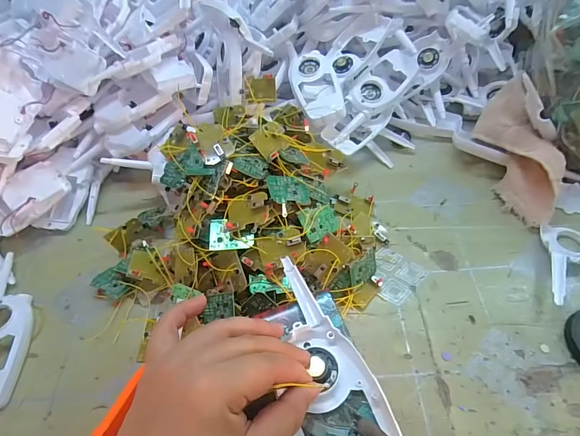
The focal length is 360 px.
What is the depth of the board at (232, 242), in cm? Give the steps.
Endpoints: (209, 235), (254, 235)
Physical span ≈ 4.4 cm
Span in pixels = 254 − 209 = 45 px
Distance = focal length × physical span / span in pixels = 360 × 4.4 / 45 = 35.2 cm
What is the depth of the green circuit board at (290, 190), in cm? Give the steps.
Endpoints: (267, 188), (309, 191)
Physical span ≈ 4.2 cm
Span in pixels = √((309 − 267)² + (191 − 188)²) = 42 px
Distance = focal length × physical span / span in pixels = 360 × 4.2 / 42 = 36.0 cm
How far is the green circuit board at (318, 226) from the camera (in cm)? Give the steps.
Endpoints: (303, 231), (338, 217)
Physical span ≈ 3.9 cm
Span in pixels = √((338 − 303)² + (231 − 217)²) = 38 px
Distance = focal length × physical span / span in pixels = 360 × 3.9 / 38 = 36.9 cm
